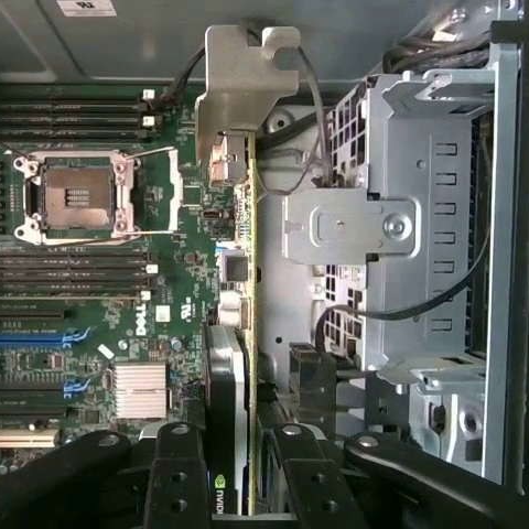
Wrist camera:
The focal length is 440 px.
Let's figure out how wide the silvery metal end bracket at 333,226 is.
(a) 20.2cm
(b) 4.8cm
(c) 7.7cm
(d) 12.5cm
(b)
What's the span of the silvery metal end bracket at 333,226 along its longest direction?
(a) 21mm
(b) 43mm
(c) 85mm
(c)
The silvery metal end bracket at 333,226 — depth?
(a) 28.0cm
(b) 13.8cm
(a)
